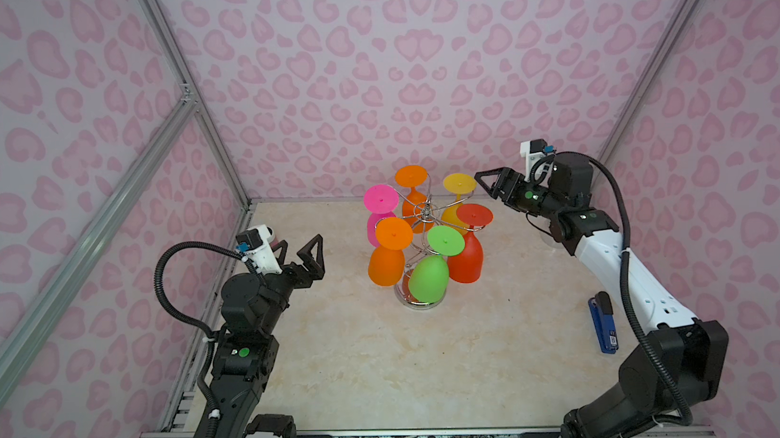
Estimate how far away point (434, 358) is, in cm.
88.7
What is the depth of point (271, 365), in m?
0.57
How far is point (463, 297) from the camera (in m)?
0.99
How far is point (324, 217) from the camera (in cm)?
120.0
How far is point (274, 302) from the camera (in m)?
0.61
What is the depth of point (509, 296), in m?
0.99
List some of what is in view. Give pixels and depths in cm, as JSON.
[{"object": "blue stapler", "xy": [599, 305], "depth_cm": 92.6}, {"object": "magenta plastic wine glass", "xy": [380, 200], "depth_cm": 76.7}]
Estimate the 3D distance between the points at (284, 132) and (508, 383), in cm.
91.6
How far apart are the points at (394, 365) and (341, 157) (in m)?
0.64
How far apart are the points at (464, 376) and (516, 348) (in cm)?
15.7
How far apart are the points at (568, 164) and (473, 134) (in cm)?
50.5
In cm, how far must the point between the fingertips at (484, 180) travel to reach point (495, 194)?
9.5
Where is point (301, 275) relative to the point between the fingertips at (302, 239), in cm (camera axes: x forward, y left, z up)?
-8.1, -2.0, -6.2
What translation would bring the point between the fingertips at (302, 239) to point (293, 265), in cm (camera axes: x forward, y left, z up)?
-9.8, -1.1, -4.2
